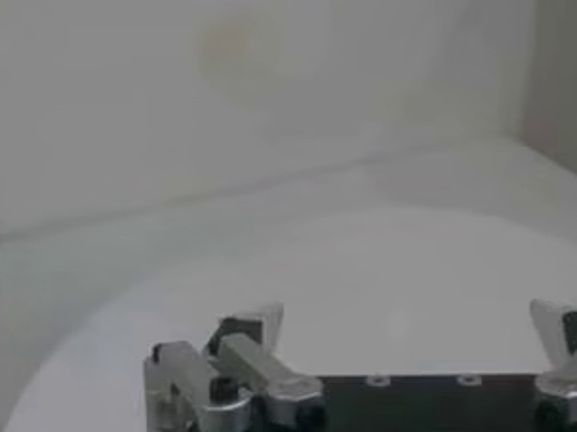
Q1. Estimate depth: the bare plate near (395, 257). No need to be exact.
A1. 43 cm

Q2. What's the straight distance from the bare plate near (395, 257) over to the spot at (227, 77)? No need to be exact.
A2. 28 cm

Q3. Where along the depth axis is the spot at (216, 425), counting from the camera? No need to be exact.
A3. 15 cm

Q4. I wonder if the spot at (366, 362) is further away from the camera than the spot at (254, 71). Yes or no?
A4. No

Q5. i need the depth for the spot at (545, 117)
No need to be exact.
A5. 67 cm

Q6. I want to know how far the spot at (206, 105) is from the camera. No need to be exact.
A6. 62 cm

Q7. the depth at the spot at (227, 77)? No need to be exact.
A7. 61 cm

